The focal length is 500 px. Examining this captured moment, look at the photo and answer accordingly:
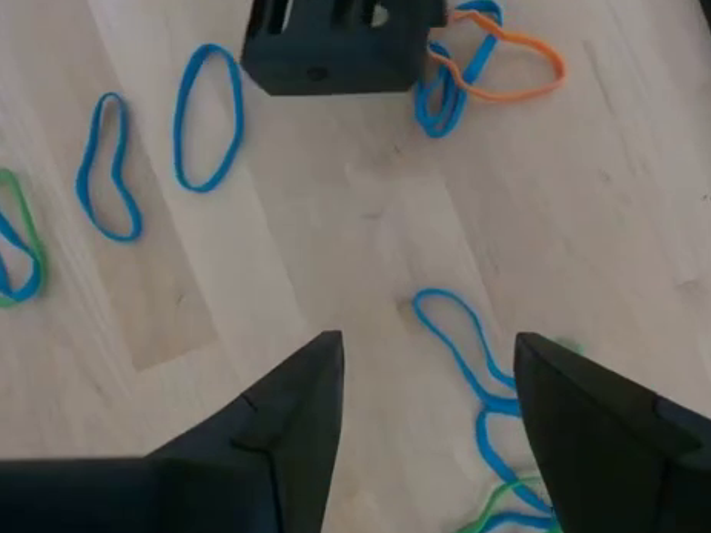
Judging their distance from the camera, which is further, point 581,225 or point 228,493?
point 581,225

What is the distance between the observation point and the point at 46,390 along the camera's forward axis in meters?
0.270

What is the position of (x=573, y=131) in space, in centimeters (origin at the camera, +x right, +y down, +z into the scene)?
(11.4, -7.0, 25.2)

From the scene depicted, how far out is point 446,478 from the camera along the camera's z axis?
25.8cm

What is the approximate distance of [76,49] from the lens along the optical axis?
268 millimetres

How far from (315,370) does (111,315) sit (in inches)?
8.69

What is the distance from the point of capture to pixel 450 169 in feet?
0.841

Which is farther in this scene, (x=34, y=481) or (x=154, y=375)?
(x=154, y=375)

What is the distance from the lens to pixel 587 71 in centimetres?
25.1

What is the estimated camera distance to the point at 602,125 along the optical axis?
251mm

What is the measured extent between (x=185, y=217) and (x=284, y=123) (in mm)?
72

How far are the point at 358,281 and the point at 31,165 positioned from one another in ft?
0.602

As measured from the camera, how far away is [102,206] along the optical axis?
26.7 cm

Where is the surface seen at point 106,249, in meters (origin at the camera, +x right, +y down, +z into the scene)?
(-0.131, -0.009, 0.268)

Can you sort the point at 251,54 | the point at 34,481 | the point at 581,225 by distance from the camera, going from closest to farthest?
the point at 34,481 → the point at 251,54 → the point at 581,225

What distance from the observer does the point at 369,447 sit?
0.260m

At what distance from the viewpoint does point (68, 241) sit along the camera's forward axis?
0.269m

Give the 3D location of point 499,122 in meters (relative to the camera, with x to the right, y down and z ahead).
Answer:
(0.075, -0.075, 0.254)

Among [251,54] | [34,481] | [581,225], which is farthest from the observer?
[581,225]

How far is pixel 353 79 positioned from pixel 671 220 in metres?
0.202

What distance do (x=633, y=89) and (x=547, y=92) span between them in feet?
0.147

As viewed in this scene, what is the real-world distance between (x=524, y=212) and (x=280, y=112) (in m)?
0.137
